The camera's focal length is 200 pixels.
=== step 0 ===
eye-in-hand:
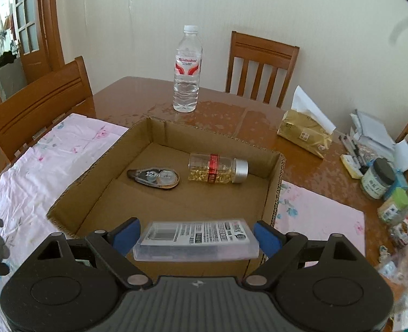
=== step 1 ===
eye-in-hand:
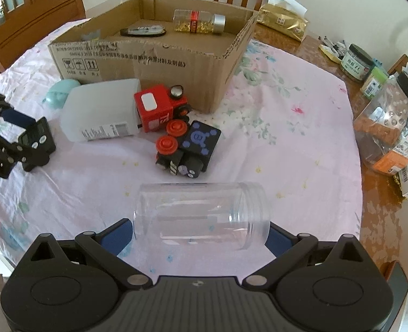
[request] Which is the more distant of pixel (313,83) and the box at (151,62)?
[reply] Pixel (313,83).
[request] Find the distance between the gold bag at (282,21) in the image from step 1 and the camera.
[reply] 0.377 m.
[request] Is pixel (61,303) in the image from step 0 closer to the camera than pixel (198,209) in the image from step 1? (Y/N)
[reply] Y.
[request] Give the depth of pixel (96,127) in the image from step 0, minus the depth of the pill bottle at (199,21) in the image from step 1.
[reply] 0.140 m.
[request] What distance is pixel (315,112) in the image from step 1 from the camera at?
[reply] 0.255 m.
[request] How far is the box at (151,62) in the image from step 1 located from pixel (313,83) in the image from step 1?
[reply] 0.279 m.
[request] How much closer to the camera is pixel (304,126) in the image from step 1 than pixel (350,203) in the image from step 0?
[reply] 0.095 m.
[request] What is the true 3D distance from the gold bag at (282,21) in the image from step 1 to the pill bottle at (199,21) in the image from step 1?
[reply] 0.252 m.
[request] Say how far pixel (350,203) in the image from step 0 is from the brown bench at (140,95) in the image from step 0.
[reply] 0.613 m.
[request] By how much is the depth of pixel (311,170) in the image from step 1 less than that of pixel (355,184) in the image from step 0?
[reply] 0.165 m.
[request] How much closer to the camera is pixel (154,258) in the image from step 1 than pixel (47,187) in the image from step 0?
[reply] 0.145 m.
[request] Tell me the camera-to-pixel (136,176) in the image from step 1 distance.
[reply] 0.180 m.
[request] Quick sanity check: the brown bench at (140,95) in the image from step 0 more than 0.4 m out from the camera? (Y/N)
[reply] Y.
